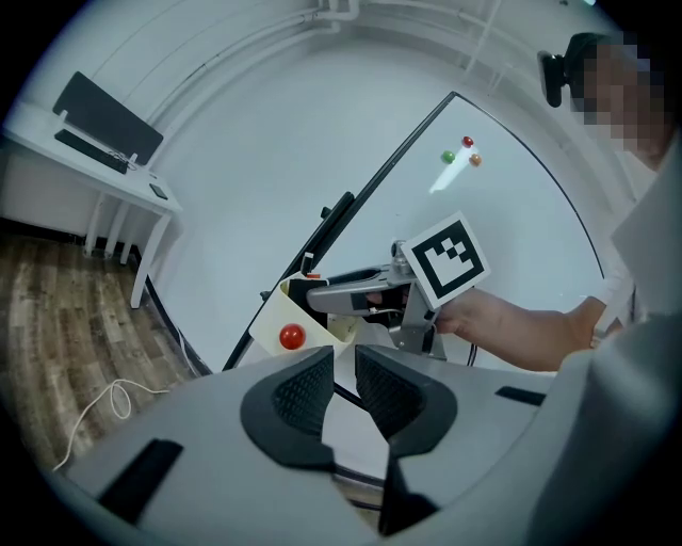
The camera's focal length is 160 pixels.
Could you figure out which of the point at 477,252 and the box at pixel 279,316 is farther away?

box at pixel 279,316

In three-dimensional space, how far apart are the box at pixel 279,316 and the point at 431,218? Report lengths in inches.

12.6

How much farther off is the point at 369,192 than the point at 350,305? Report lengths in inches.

5.5

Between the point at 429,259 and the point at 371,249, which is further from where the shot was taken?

point at 371,249

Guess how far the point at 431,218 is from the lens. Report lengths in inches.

11.5

